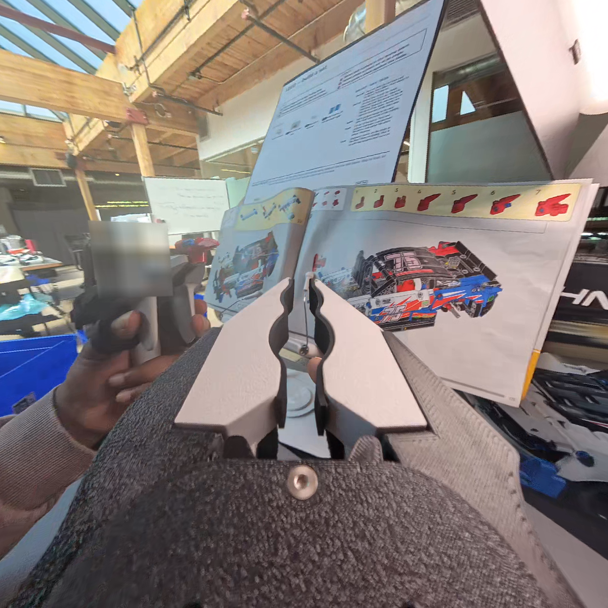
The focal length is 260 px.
please estimate depth for the spot at pixel (585, 102)
Use inches. -> 8.4
Quick one: how much further out is the spot at pixel (70, 287) than the spot at pixel (515, 472) in inches? -> 181.3
How far apart are the spot at pixel (564, 263) and the spot at pixel (70, 287) in real space, point to point in inches? -> 259.4
Is the spot at pixel (436, 484) nearer to the point the photo was taken from than the spot at pixel (564, 263)? Reply YES or NO. -> YES
How far is the spot at pixel (370, 438) from me, looking through this camera in inches? -> 2.4
How distant is the spot at pixel (28, 99) from the spot at pixel (515, 472) in inches? -> 240.3
Guess how far the spot at pixel (28, 99) is from the lens. Use inches. -> 141.7
